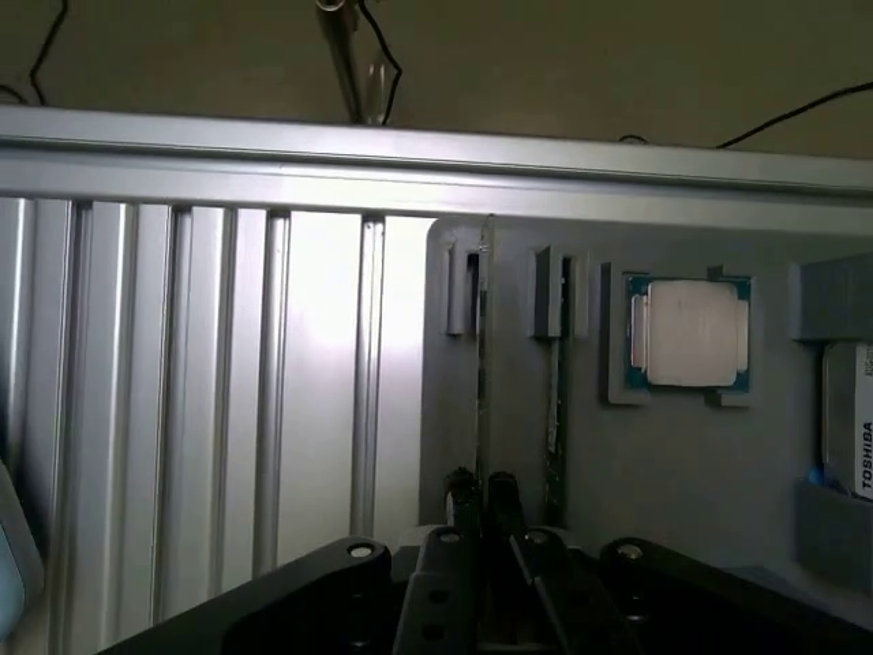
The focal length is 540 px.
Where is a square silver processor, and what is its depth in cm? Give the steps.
Position in the image: (689, 324)
Edges: (632, 333), (748, 333)
Size in pixels = 748 - 632 = 116 px
Actual size ≈ 4.7 cm
Distance from the camera = focal length · actual size / size in pixels = 540 · 4.7 / 116 = 21.9 cm
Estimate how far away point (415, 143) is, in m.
0.225
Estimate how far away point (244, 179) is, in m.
0.221
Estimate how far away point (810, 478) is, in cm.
22.1
